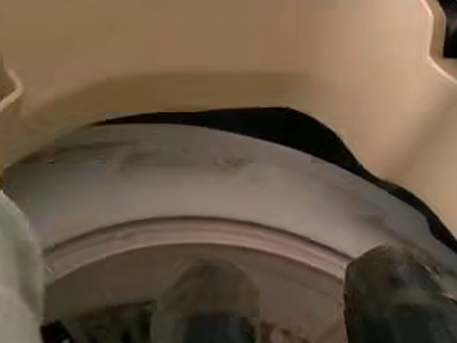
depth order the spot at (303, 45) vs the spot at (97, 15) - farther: The spot at (303, 45)
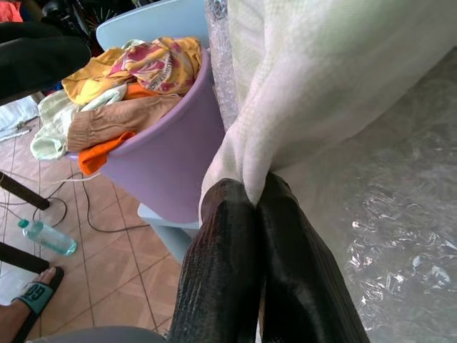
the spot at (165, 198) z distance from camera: 57.5 centimeters
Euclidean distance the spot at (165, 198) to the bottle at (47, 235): 76.9 centimeters
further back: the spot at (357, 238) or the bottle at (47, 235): The bottle at (47, 235)
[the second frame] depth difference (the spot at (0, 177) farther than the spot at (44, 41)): 103.2 centimeters
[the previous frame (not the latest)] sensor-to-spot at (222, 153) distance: 36.3 centimeters
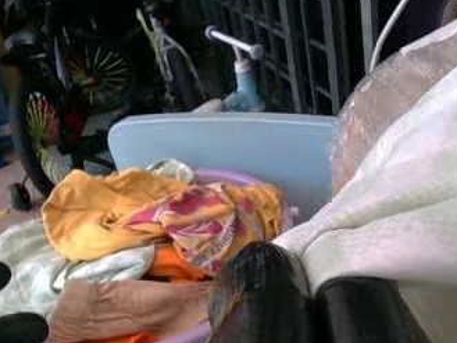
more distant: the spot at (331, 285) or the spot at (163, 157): The spot at (163, 157)
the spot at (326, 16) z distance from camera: 147.6 centimeters
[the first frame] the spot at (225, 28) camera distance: 29.7 centimeters
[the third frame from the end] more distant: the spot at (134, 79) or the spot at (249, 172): The spot at (249, 172)
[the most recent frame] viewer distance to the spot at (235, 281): 7.6 centimeters
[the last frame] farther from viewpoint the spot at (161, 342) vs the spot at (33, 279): The spot at (33, 279)
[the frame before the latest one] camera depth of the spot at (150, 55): 48.5 centimeters
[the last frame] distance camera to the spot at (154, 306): 52.4 centimeters
